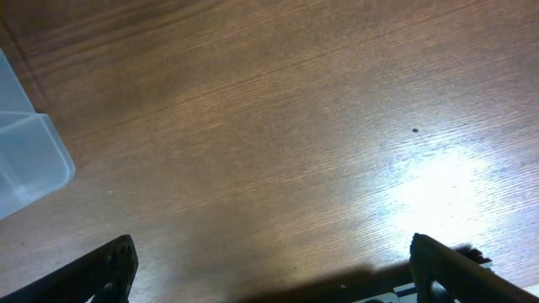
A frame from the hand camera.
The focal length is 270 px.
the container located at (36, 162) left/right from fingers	24 cm to the left
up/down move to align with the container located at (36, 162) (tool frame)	6 cm down
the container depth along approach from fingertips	18 cm
